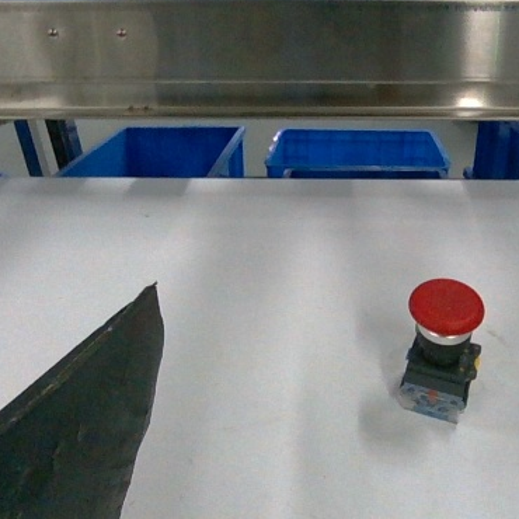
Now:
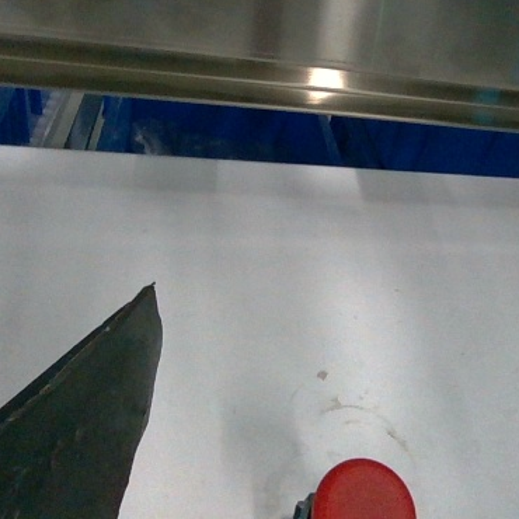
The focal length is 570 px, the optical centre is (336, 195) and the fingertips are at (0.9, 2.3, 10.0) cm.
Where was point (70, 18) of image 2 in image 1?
[252, 69]
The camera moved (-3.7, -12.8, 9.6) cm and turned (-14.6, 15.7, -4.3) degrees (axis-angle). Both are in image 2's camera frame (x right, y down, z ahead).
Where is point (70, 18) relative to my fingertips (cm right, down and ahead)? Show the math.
In image 1: (252, 69)
Lens distortion: small
Without the rotation = (252, 69) rotated by (14.6, -15.7, 4.3) degrees = (80, -130)
Parallax in y = -130 - 18 = -148 px
Pixels from centre = -130 - 195 = -325 px
Depth = (focal length * move down - pixels from centre * move ahead) / parallax = (570 * (-12.8) - (-325) * 9.6) / (-148) = (-7296 - (-3120)) / (-148) = -4176 / (-148) = 28.2 cm
Right of the camera = (x - centre x) * depth / focal length = (70 - 336) * 28.2 / 570 = -13.2 cm
Down from the camera = (y - centre y) * depth / focal length = (18 - 195) * 28.2 / 570 = -8.8 cm
Offset = (right, down, depth) - fingertips = (-13.2, -8.8, 28.2) - (0.9, 2.3, 10.0) = (-14.1, -11.1, 18.2) cm
Between the fingers? no
